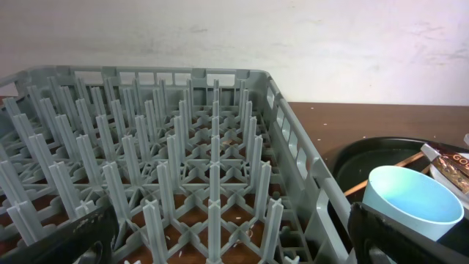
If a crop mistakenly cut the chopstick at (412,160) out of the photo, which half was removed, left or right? right
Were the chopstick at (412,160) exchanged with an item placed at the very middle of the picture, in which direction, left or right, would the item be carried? right
